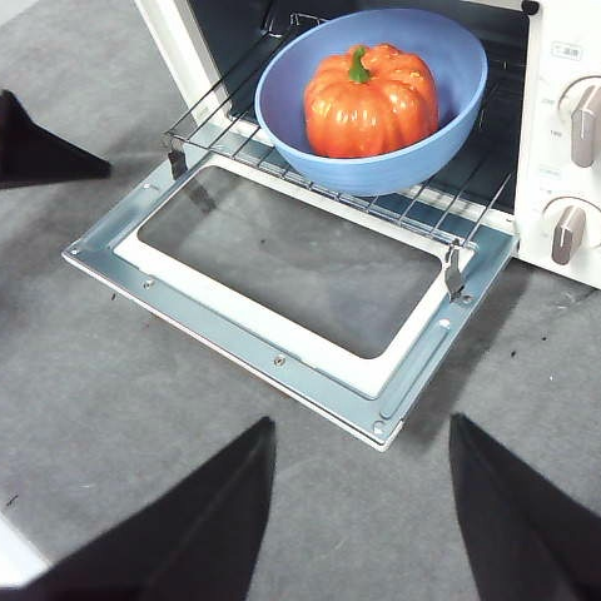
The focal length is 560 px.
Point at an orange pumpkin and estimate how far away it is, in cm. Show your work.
Location: (369, 97)
Opposite edges: (305, 108), (435, 92)
Span in the image = √((435 - 305)² + (108 - 92)²) = 131 px
Physical span ≈ 7.6 cm
Distance from the camera = focal length × physical span / span in the image = 560 × 7.6 / 131 = 32.5 cm
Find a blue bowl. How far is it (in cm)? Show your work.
Location: (451, 50)
Opposite edges: (256, 102), (480, 102)
Span in the image = 480 - 256 = 224 px
Physical span ≈ 12.8 cm
Distance from the camera = focal length × physical span / span in the image = 560 × 12.8 / 224 = 32.0 cm
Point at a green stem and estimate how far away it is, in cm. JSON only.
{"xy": [358, 74], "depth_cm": 31.7}
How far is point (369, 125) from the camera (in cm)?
31.3
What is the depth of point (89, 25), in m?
0.712
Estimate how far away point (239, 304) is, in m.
0.377
